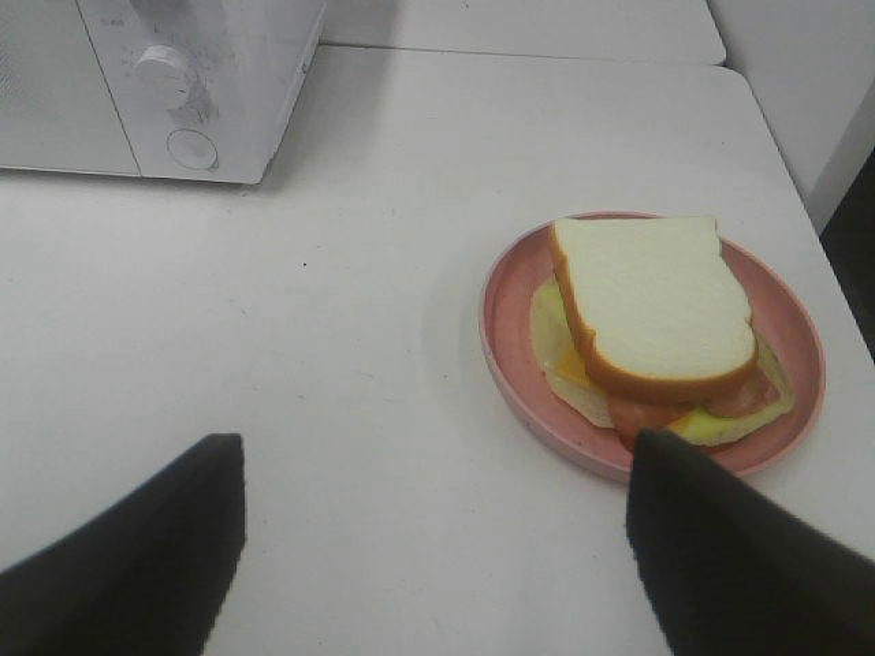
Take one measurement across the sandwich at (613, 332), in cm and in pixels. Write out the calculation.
True size ≈ 12.9 cm
Edges: (531, 334), (755, 331)
Size in the image = √((755 − 531)² + (334 − 331)²) = 224 px
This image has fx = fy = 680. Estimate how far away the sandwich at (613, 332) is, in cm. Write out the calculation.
Depth = focal length × true size ÷ size in the image = 680 × 12.9 ÷ 224 = 39.2 cm
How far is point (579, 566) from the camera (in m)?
0.358
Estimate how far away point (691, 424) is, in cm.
37.4
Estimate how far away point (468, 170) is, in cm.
57.3
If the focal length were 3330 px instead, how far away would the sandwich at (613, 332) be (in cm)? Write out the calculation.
Depth = focal length × true size ÷ size in the image = 3330 × 12.9 ÷ 224 = 191.8 cm
